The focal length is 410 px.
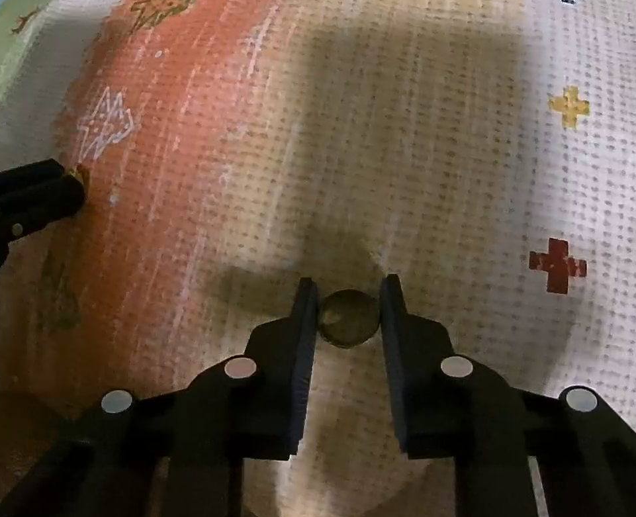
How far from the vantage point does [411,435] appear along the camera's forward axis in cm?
7.0

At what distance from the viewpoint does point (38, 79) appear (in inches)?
7.16

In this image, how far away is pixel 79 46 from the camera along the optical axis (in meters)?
0.177

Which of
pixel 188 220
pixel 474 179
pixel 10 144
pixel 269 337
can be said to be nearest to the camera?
pixel 269 337

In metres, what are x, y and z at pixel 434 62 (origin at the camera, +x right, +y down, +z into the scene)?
(0.042, -0.070, 0.130)

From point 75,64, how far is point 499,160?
0.213 m

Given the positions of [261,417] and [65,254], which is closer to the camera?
[261,417]

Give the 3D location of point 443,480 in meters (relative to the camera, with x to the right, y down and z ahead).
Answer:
(0.036, 0.071, 0.110)

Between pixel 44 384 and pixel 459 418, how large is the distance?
0.179 metres

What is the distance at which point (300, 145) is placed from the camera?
0.453 ft

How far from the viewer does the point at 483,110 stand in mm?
124

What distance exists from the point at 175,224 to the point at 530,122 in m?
0.133

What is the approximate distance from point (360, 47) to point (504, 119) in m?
0.060

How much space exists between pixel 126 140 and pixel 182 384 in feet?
0.336

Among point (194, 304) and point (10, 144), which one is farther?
point (10, 144)

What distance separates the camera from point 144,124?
0.510 feet

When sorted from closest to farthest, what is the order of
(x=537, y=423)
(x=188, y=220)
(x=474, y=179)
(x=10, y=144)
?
(x=537, y=423) < (x=474, y=179) < (x=188, y=220) < (x=10, y=144)

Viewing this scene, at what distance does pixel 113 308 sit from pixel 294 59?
0.121 metres

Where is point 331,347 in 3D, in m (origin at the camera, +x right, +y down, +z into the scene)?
(0.004, 0.028, 0.126)

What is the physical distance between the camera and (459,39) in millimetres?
129

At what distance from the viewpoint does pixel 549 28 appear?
120 mm

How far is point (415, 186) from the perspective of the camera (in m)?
0.127

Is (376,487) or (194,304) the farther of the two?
(194,304)
